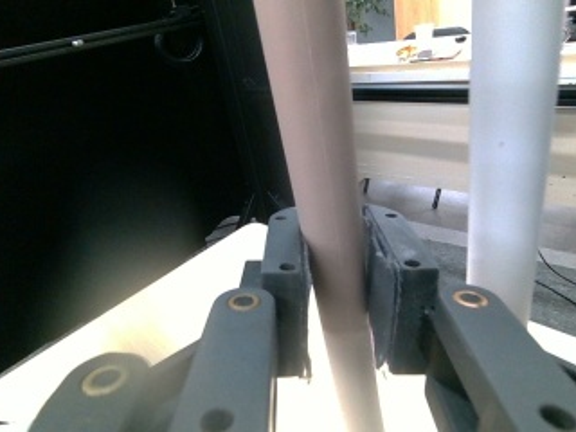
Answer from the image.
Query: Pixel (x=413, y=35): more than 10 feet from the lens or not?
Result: no
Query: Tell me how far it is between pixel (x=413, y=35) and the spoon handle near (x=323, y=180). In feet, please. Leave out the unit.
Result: 6.8
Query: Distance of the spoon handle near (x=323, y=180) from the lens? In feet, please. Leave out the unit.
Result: 0.3
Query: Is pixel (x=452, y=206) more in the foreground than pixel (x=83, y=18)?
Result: no
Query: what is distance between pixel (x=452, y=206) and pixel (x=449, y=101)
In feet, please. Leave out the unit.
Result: 3.2
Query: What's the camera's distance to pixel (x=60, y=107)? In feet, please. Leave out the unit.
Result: 4.1
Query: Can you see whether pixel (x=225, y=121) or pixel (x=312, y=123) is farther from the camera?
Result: pixel (x=225, y=121)
